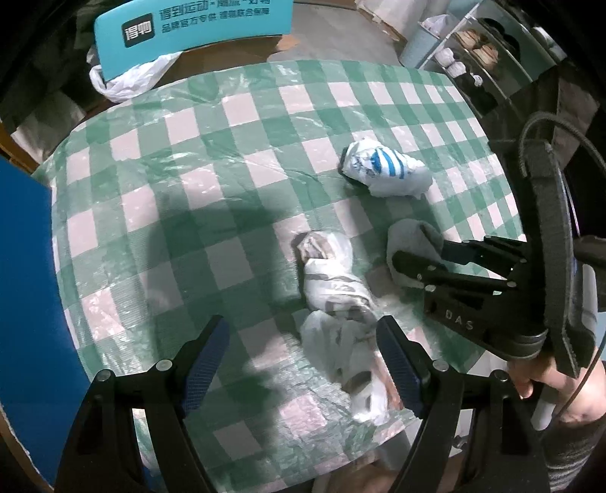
Question: Looking at this photo, what's the depth of pixel (182, 219)?
[A] 6.5in [B] 4.0in
Answer: [A] 6.5in

Question: Distance of pixel (453, 320) from the lens?
[A] 4.1in [B] 2.3in [C] 7.3in [D] 1.3in
Answer: [A] 4.1in

Question: Tell me which of pixel (235, 316) and pixel (427, 209) sits nearer to the lens.
[A] pixel (427, 209) [B] pixel (235, 316)
Answer: [B] pixel (235, 316)

Question: Which is further off, pixel (431, 83) or pixel (360, 198)?
[A] pixel (360, 198) [B] pixel (431, 83)
Answer: [B] pixel (431, 83)

Question: If you measured straight from pixel (431, 83) to pixel (182, 219) with a ruler, what would you get?
[A] 15.9in [B] 2.0in [C] 4.0in [D] 8.0in
Answer: [A] 15.9in

Question: Between pixel (392, 142) and pixel (235, 316), what's the distance?
[A] 39.4in [B] 79.8in [C] 19.4in [D] 9.6in
Answer: [D] 9.6in

